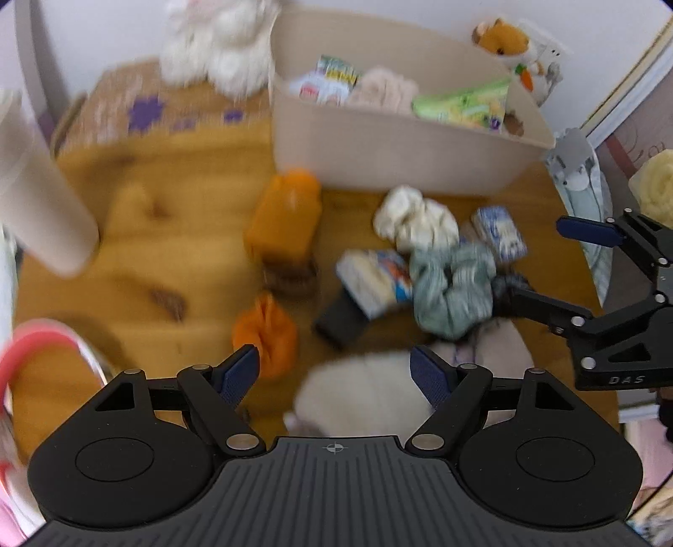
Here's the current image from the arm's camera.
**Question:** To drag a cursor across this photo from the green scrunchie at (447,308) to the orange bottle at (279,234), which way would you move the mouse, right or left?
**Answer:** left

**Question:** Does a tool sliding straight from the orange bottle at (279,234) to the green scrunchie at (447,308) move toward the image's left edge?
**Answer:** no

